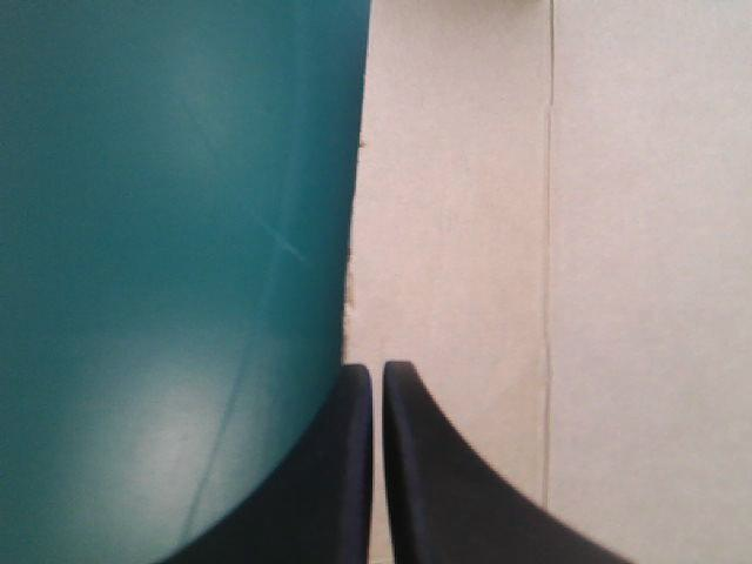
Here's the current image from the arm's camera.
For the jaws to reach the teal-green cover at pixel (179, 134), they need to travel 4.2 inches to the left, 0.7 inches up and 8.9 inches forward.
